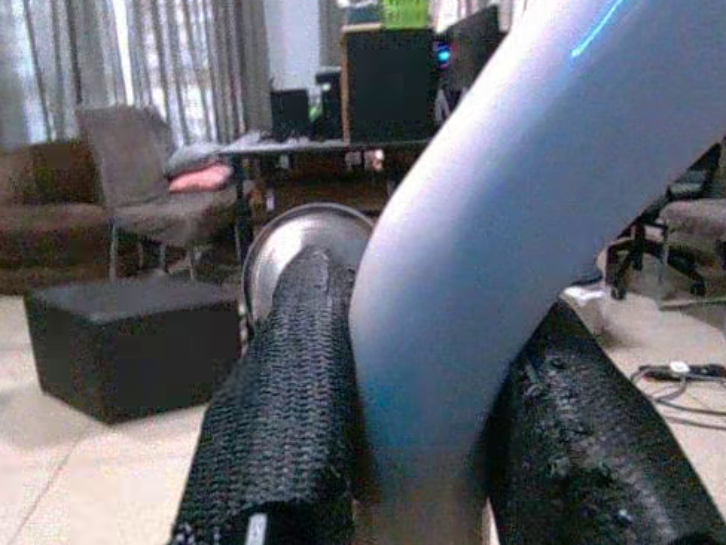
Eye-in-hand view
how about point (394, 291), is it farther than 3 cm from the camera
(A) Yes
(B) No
A
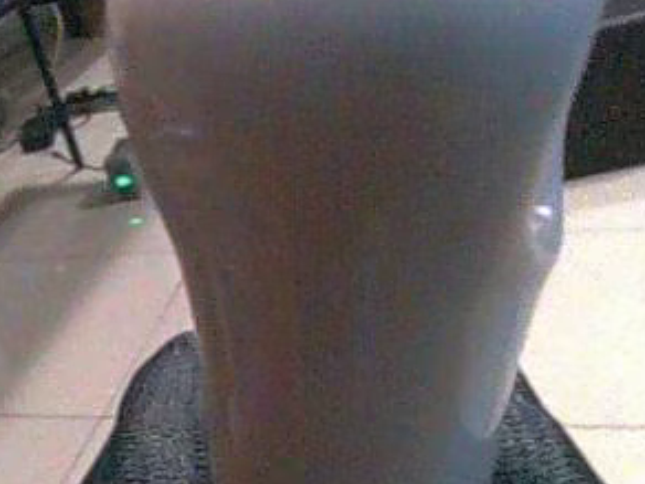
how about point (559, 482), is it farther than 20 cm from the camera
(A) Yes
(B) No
B
